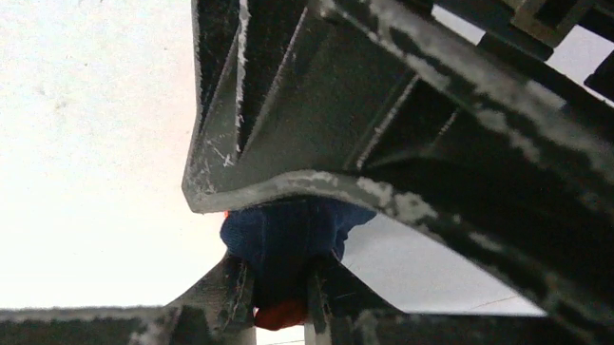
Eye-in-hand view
Do you know how far the fingertips are from the navy cloth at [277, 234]?
[a] 71 mm
[b] 27 mm
[c] 44 mm
[d] 16 mm

[c] 44 mm

